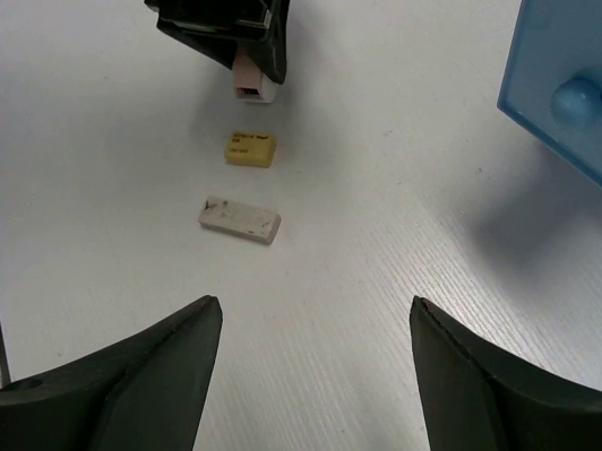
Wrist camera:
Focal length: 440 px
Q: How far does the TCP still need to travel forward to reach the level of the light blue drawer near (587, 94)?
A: 2.6 inches.
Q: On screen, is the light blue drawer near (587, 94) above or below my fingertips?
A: Above.
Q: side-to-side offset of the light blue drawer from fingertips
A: 3.9 inches to the right.
